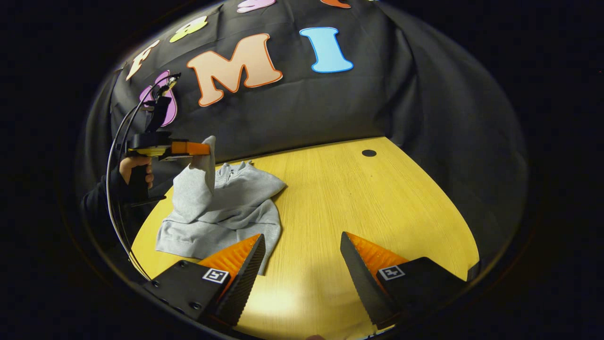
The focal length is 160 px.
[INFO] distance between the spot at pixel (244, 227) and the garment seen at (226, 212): 6.5 cm
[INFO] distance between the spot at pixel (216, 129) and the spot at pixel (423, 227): 81.6 cm
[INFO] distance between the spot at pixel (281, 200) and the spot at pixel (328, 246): 20.2 cm
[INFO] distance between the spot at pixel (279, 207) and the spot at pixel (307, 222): 9.8 cm
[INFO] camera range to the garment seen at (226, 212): 34.0 cm
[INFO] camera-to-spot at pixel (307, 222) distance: 33.2 cm
